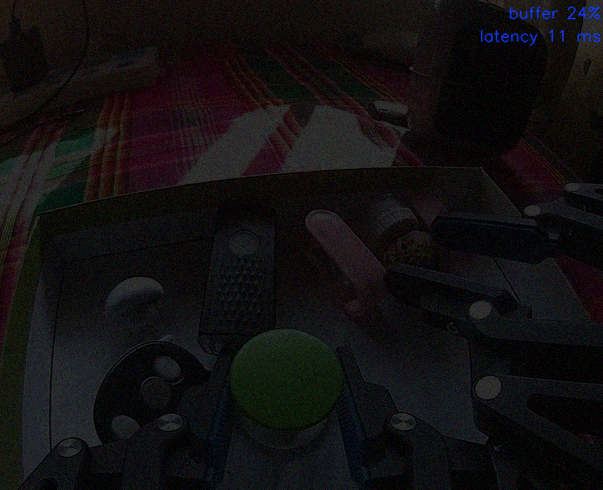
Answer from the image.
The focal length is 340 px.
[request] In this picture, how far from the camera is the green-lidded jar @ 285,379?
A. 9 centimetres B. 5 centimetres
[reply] A. 9 centimetres
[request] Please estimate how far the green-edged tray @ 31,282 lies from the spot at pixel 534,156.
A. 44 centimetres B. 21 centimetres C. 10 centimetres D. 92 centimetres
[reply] A. 44 centimetres
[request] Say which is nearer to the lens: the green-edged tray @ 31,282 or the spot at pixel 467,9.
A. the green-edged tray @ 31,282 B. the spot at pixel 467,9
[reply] A. the green-edged tray @ 31,282
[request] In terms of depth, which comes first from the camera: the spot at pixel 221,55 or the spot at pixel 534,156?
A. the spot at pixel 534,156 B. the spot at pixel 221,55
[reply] A. the spot at pixel 534,156
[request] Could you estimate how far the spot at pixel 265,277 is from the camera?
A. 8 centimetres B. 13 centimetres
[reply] B. 13 centimetres
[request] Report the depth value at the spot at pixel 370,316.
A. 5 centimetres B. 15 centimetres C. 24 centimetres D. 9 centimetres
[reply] B. 15 centimetres
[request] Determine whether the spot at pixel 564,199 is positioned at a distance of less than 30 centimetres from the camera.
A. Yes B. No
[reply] A. Yes
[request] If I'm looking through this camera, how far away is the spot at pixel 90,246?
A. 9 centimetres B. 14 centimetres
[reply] B. 14 centimetres
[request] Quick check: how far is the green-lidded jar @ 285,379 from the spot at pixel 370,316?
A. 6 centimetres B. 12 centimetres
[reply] A. 6 centimetres
